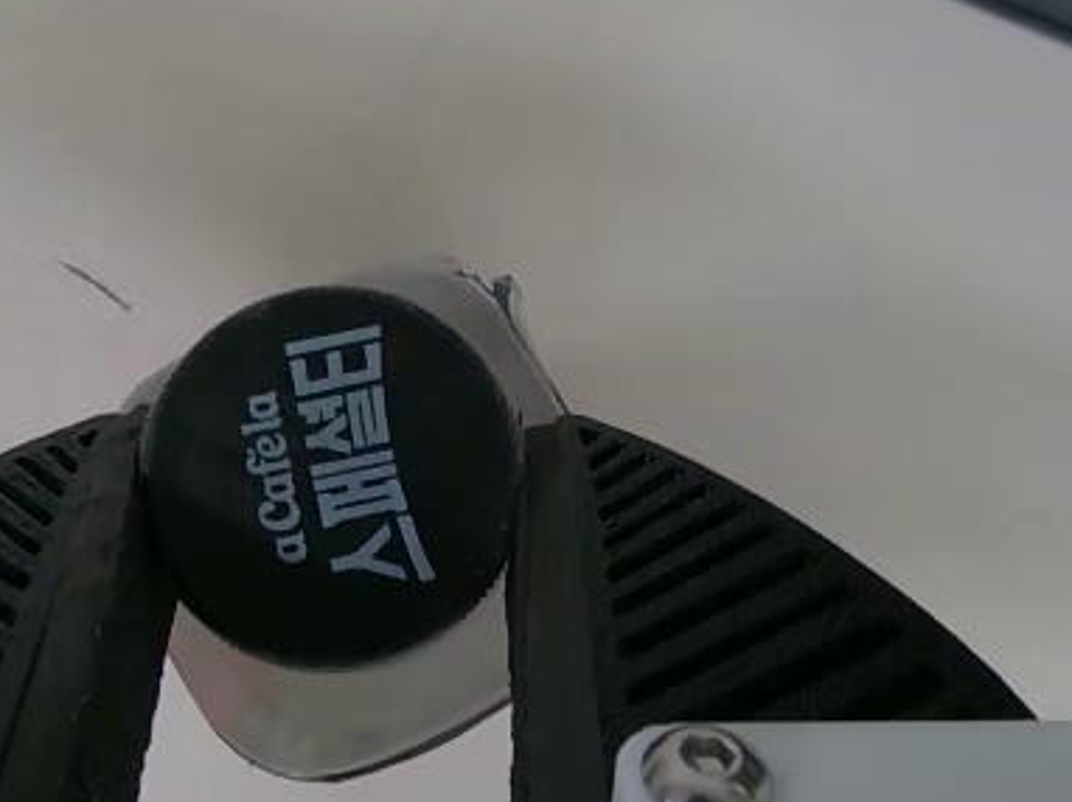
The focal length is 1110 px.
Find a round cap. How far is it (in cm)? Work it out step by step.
Position in the image: (335, 436)
Edges: (332, 290), (332, 665)
Size in the image = 665 - 290 = 375 px
Physical size ≈ 3.7 cm
Depth = focal length * physical size / size in the image = 1110 * 3.7 / 375 = 11.0 cm
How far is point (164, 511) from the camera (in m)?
0.110
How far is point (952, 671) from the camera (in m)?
0.079
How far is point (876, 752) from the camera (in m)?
0.066
